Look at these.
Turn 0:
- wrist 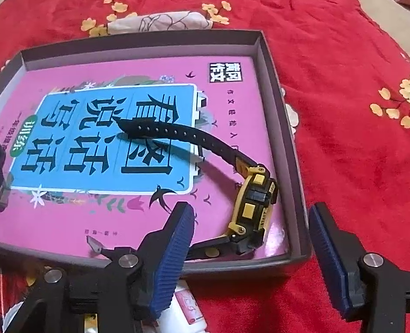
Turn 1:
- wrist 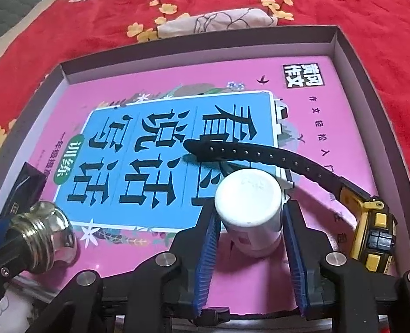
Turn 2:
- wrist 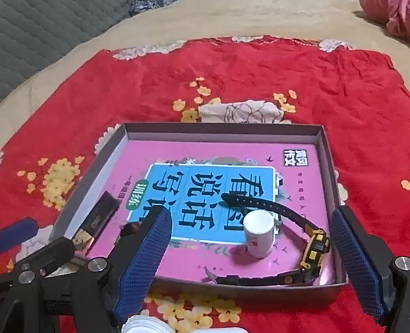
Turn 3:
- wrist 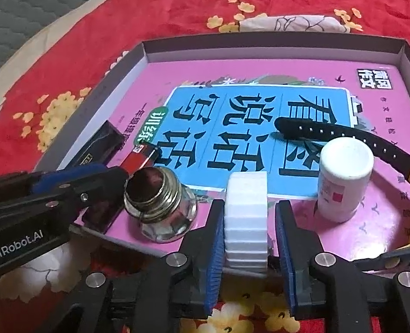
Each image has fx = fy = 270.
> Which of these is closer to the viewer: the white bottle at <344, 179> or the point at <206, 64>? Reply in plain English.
Going with the white bottle at <344, 179>.
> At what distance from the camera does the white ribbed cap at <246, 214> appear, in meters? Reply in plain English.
Maybe 0.106 m.
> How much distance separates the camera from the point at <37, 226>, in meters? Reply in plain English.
It's 0.097 m away.
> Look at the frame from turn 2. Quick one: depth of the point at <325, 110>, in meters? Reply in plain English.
About 0.411 m from the camera.
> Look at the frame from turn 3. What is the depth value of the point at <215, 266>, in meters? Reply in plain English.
Close to 0.087 m.
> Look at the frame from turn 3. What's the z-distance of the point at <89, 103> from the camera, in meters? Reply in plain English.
I'd say 0.248 m.
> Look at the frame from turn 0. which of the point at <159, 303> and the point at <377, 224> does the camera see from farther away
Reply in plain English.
The farther one is the point at <377, 224>.
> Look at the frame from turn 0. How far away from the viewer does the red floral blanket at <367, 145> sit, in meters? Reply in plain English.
About 0.200 m.
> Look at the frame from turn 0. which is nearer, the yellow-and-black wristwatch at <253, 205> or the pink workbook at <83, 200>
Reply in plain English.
the yellow-and-black wristwatch
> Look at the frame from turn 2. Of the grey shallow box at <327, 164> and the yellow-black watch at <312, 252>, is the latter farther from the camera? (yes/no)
no
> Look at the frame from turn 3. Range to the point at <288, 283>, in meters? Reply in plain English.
Looks like 0.071 m.
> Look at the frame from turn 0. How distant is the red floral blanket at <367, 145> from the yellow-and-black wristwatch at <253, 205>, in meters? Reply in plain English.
The distance is about 0.141 m.
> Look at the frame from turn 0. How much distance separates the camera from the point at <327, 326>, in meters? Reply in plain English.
0.128 m from the camera.
